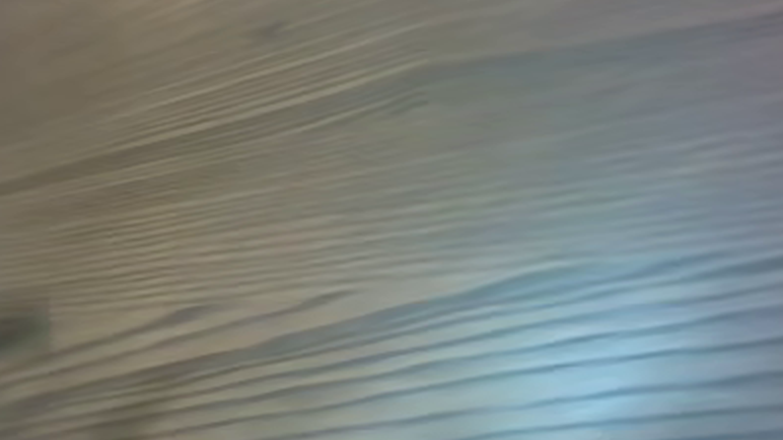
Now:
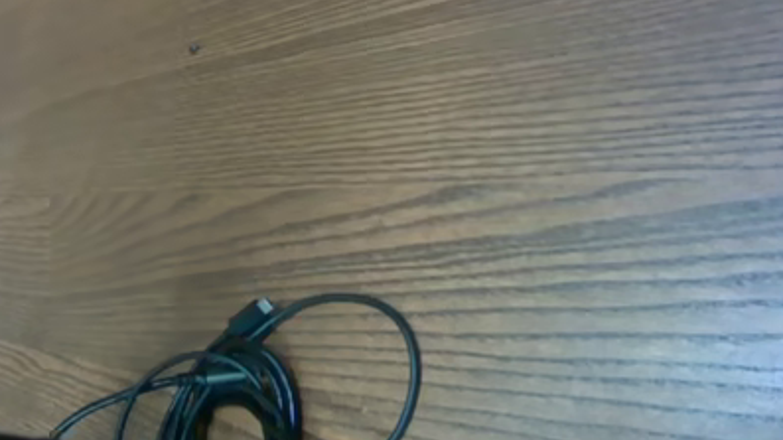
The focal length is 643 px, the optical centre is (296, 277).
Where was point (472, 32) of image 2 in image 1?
[190, 168]
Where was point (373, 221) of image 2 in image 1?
[117, 347]
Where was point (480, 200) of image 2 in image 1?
[209, 319]
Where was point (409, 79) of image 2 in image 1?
[140, 211]
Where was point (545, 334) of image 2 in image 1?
[275, 438]
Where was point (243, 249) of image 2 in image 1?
out of view
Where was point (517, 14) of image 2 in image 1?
[226, 152]
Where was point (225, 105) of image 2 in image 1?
out of view
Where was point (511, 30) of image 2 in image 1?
[222, 166]
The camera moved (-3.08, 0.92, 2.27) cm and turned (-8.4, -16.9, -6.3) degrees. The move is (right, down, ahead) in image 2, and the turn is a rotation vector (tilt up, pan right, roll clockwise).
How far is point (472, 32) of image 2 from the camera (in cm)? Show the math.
Same point in image 1: (190, 168)
Lens distortion: small
With the camera's turn undone = (190, 168) rotated by (8.4, 16.9, 6.3) degrees = (399, 67)
Disparity in x = 399 - 472 = -73 px
Pixels from centre = 399 - 296 = 103 px
Depth = (focal length · move right - pixels from centre · move ahead) / disparity = (643 · (-3.08) - 103 · 2.27) / (-73) = (-1980.44 - 233.81) / (-73) = -2214.25 / (-73) = 30.3 cm
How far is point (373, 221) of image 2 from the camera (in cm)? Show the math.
Same point in image 1: (117, 347)
Lens distortion: small
With the camera's turn undone = (117, 347) rotated by (8.4, 16.9, 6.3) degrees = (310, 242)
Disparity in x = 310 - 373 = -63 px
Pixels from centre = 310 - 296 = 14 px
Depth = (focal length · move right - pixels from centre · move ahead) / disparity = (643 · (-3.08) - 14 · 2.27) / (-63) = (-1980.44 - 31.78) / (-63) = -2012.22 / (-63) = 31.9 cm
